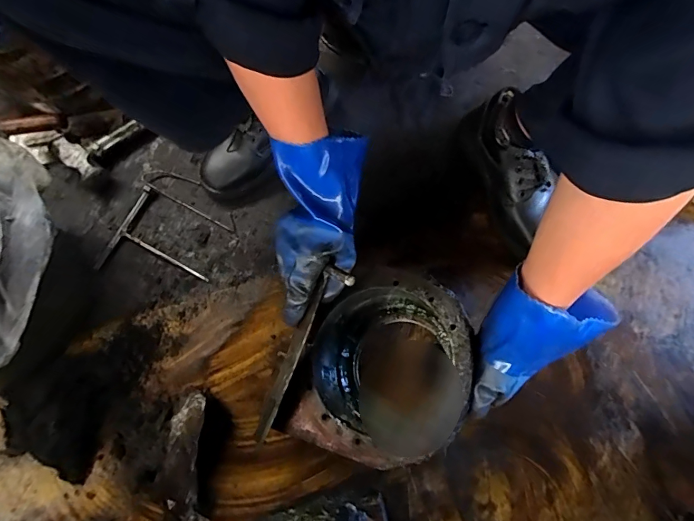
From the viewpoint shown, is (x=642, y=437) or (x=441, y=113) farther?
(x=441, y=113)

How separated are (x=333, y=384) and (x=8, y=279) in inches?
15.88

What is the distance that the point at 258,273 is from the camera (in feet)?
2.058

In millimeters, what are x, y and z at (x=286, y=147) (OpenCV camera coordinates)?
(-60, -112, 404)

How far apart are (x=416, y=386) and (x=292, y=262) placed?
0.912ft

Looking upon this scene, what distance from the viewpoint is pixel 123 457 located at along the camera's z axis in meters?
0.548

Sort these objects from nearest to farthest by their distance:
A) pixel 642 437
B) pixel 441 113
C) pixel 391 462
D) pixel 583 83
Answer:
pixel 583 83, pixel 391 462, pixel 642 437, pixel 441 113

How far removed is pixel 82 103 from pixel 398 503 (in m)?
0.786

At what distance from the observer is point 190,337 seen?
0.596 m

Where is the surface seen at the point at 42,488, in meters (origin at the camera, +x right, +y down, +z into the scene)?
(-0.408, 0.306, 0.546)

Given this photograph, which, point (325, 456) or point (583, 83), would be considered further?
point (325, 456)

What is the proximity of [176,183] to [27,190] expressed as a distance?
20.4 centimetres

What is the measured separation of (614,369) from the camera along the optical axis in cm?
58.7

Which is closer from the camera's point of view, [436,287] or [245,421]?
[436,287]

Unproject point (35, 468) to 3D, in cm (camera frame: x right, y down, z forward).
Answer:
(-42.3, 28.1, 55.1)

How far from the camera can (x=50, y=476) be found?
1.807 feet

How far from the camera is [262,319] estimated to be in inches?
23.84

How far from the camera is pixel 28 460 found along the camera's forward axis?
1.809 feet

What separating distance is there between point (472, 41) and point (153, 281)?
544mm

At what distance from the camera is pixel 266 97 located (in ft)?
1.162

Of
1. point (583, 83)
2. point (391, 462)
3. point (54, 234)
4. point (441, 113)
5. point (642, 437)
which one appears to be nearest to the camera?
point (583, 83)

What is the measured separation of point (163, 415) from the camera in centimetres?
52.7

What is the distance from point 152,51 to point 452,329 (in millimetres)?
398
